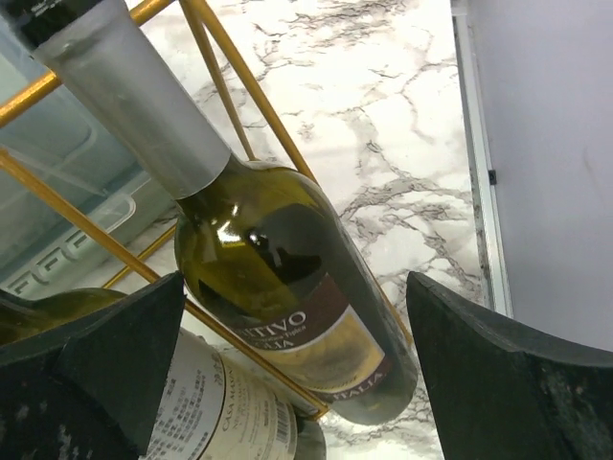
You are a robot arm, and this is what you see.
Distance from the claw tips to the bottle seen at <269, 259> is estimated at 16mm.
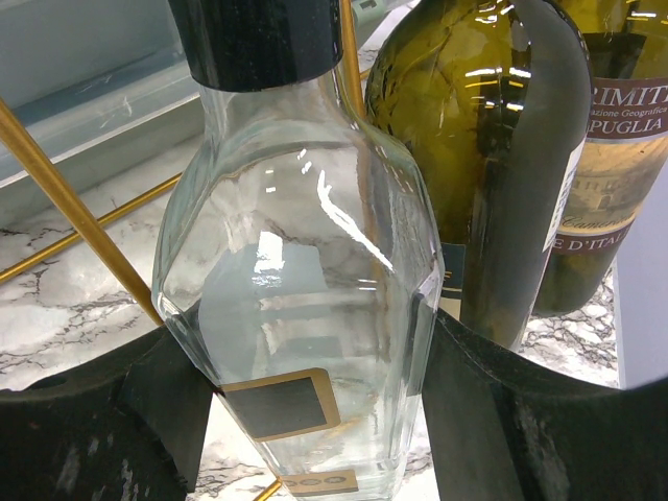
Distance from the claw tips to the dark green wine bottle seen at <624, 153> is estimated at 149mm.
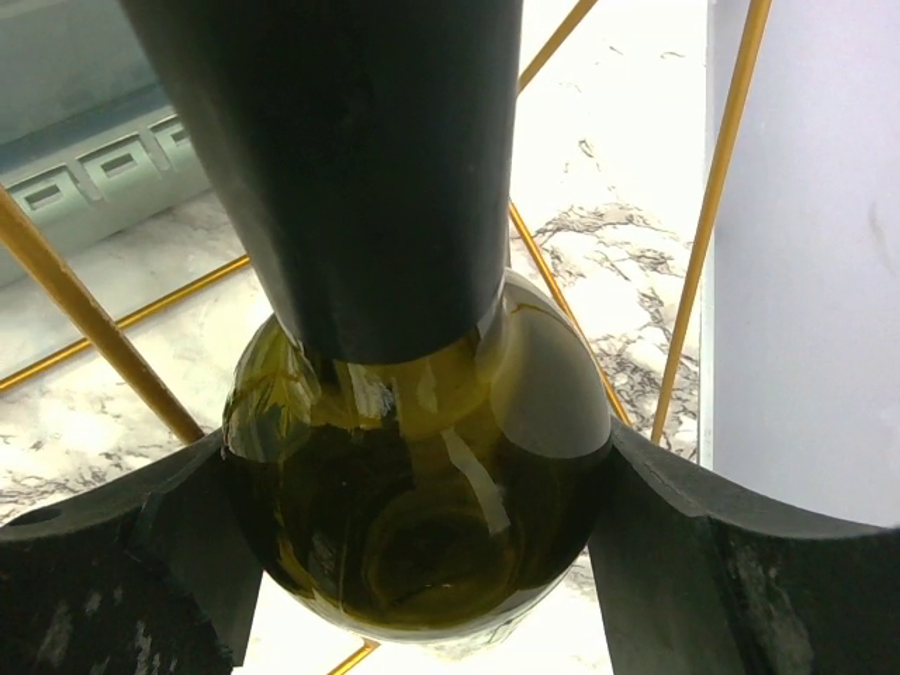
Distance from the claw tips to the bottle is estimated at 60mm.
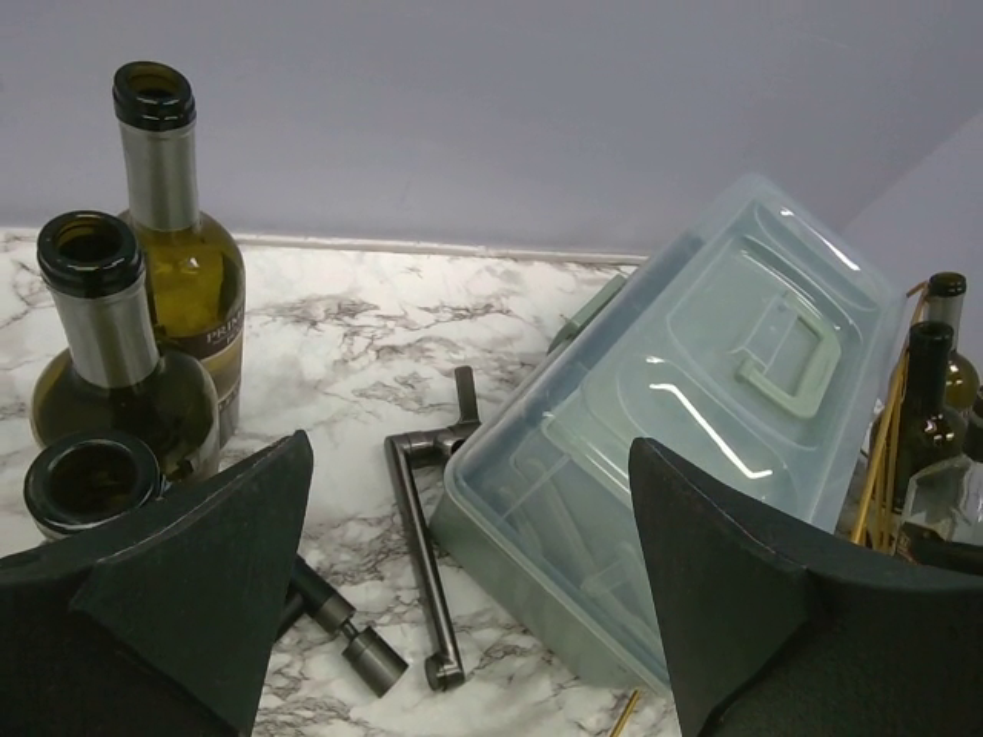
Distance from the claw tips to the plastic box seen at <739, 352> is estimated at 309mm.
